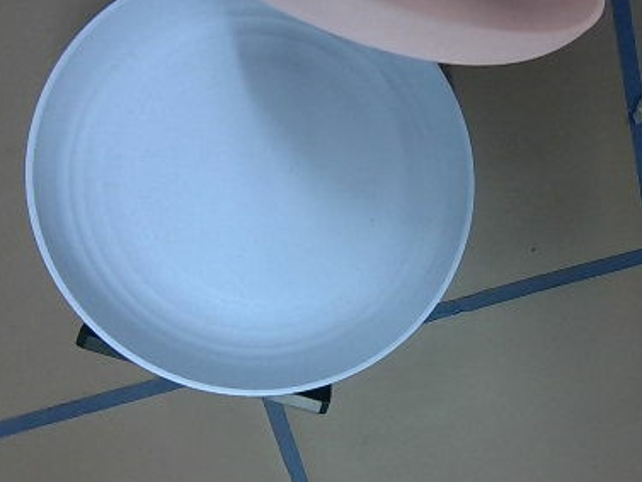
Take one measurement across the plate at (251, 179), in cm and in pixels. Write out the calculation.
Actual span: about 19.9 cm
Opposite edges: (36, 110), (449, 284)
Span in pixels = sqrt((449 - 36)^2 + (284 - 110)^2) = 448 px
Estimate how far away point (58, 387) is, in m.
0.44
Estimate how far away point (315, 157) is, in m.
0.41
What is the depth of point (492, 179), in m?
0.45
